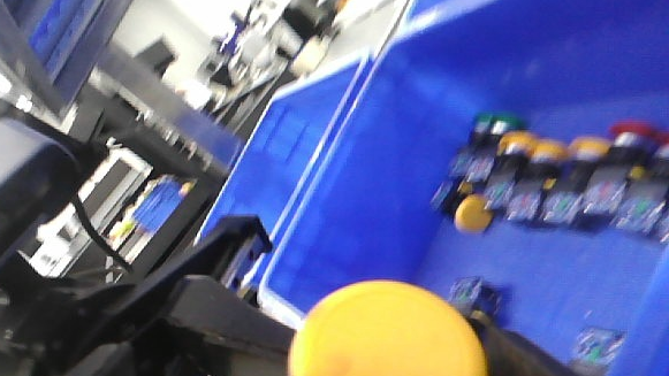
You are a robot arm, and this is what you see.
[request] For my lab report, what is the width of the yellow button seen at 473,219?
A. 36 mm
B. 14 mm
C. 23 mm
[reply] A. 36 mm
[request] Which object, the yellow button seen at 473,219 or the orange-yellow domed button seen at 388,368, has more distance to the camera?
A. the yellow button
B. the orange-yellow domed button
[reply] A. the yellow button
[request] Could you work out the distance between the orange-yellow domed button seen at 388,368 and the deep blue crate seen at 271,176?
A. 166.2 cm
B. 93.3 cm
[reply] B. 93.3 cm
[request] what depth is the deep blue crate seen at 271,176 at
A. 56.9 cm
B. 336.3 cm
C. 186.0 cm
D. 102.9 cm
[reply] D. 102.9 cm
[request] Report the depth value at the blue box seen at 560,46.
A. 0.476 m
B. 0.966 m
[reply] A. 0.476 m
